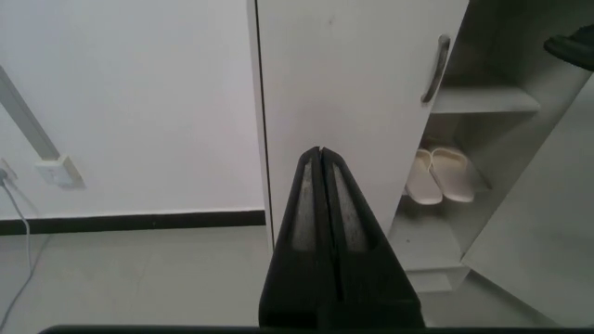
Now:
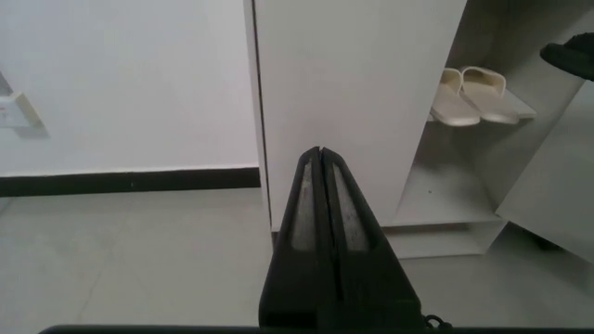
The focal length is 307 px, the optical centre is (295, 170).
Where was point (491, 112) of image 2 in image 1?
[452, 192]
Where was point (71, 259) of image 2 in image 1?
[107, 292]
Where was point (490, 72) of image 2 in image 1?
[455, 152]
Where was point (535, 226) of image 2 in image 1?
[490, 276]
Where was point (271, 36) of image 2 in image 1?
[280, 165]
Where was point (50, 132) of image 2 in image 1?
[87, 184]
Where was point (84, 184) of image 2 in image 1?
[113, 223]
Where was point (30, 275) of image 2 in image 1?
[73, 306]
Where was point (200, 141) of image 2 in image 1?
[215, 190]
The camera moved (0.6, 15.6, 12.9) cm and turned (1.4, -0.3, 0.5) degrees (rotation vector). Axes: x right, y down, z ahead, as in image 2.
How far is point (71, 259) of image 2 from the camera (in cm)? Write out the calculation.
Match in image 1: (107, 292)
Lens distortion: small
Corrected for the turn = (107, 292) rotated by (-1.4, 0.3, -0.5) degrees = (108, 302)
Parallax in y = 302 - 259 = 43 px
Pixels from centre = 302 - 170 = 132 px
Depth = (focal length * move down - pixels from centre * move ahead) / parallax = (307 * 15.6 - 132 * 12.9) / 43 = (4789.2 - 1702.8) / 43 = 3086.4 / 43 = 71.8 cm
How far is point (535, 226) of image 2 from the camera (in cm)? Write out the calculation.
Match in image 1: (490, 276)
Lens distortion: small
Corrected for the turn = (490, 276) rotated by (-1.4, 0.3, -0.5) degrees = (495, 283)
Parallax in y = 283 - 226 = 57 px
Pixels from centre = 283 - 170 = 113 px
Depth = (focal length * move down - pixels from centre * move ahead) / parallax = (307 * 15.6 - 113 * 12.9) / 57 = (4789.2 - 1457.7) / 57 = 3331.5 / 57 = 58.4 cm
